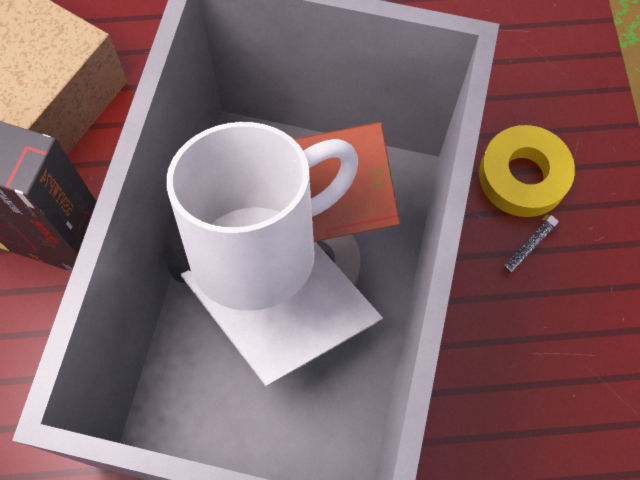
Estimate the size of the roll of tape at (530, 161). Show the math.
Physical span ≈ 7.4 cm
Endpoints: (506, 211), (547, 130)
Span in the image = √((547 − 506)² + (211 − 130)²) = 91 px
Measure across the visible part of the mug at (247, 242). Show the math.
Physical span ≈ 10.4 cm
Endpoints: (234, 308), (271, 127)
Span in the image = √((271 − 234)² + (308 − 127)²) = 185 px
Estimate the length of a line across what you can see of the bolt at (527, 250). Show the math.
Physical span ≈ 5.4 cm
Endpoints: (510, 272), (555, 218)
Span in the image = √((555 − 510)² + (272 − 218)²) = 70 px
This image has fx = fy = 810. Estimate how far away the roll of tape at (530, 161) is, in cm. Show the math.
Distance from the camera = focal length × physical span / span in the image = 810 × 7.4 / 91 = 65.9 cm
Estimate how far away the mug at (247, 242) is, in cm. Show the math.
Distance from the camera = focal length × physical span / span in the image = 810 × 10.4 / 185 = 45.5 cm
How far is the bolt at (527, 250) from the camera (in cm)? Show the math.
Distance from the camera = focal length × physical span / span in the image = 810 × 5.4 / 70 = 62.5 cm
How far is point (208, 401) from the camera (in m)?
0.580
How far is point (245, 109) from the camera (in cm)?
64.8
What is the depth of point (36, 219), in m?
0.503
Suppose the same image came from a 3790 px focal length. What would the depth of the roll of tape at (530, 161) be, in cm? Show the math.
Distance from the camera = focal length × physical span / span in the image = 3790 × 7.4 / 91 = 308.2 cm
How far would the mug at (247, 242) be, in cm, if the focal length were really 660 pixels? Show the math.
Distance from the camera = focal length × physical span / span in the image = 660 × 10.4 / 185 = 37.1 cm
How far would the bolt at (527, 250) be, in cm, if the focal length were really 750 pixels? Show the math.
Distance from the camera = focal length × physical span / span in the image = 750 × 5.4 / 70 = 57.9 cm
